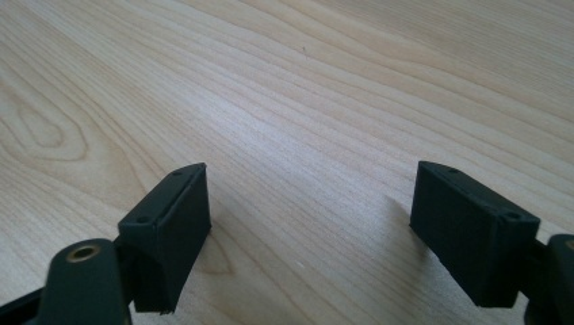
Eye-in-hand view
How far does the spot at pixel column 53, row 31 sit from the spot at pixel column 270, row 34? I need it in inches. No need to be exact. roughly 5 in
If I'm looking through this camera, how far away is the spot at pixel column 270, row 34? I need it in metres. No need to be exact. About 0.15 m from the camera.
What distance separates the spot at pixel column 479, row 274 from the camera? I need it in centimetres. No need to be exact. About 7 cm from the camera.
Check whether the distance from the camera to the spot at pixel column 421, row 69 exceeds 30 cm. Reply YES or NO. NO
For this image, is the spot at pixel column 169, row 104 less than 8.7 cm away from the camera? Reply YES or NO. NO
